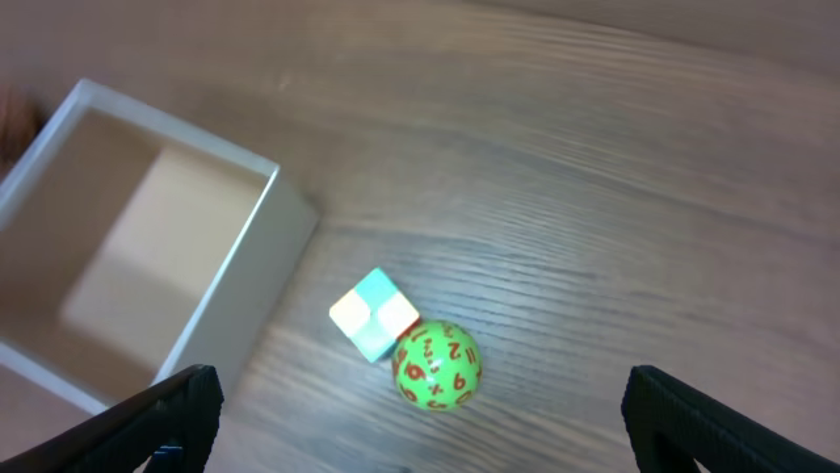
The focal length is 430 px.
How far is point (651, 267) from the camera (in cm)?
36.0
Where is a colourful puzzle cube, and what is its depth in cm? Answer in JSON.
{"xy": [374, 314], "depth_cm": 31.8}
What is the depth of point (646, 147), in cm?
39.1
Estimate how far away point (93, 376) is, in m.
0.322
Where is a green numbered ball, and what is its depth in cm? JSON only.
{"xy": [436, 360], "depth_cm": 29.0}
